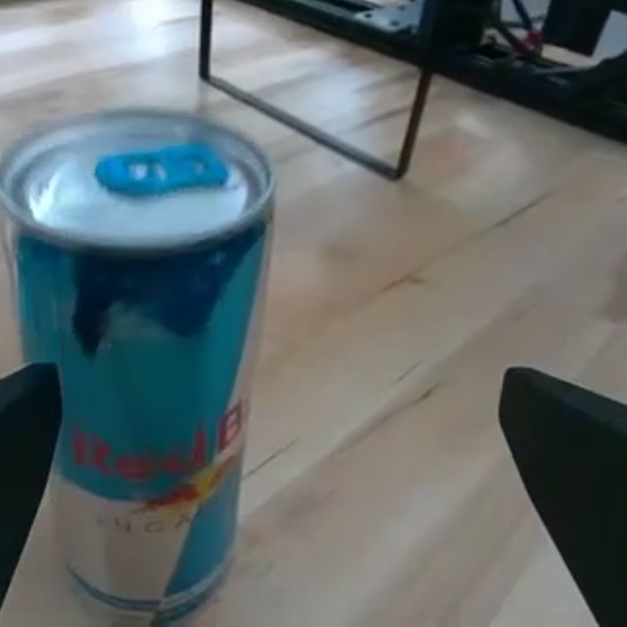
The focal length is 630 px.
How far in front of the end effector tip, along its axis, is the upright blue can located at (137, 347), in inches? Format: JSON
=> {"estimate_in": 0.4}
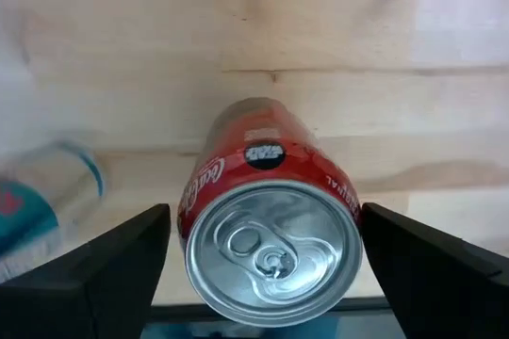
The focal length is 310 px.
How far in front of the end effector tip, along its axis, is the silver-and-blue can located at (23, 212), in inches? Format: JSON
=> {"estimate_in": 1.0}
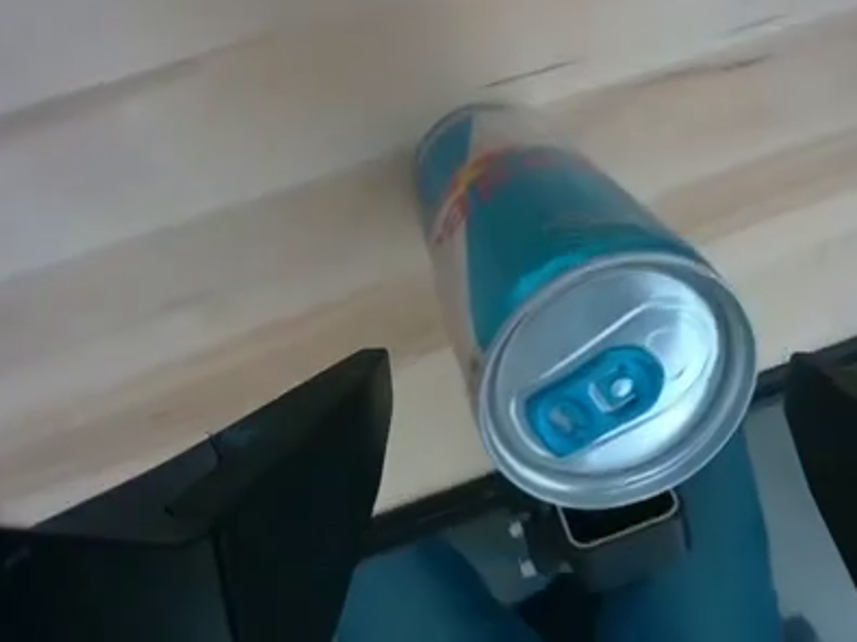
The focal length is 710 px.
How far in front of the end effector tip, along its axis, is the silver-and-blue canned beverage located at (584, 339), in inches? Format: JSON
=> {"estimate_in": 0.4}
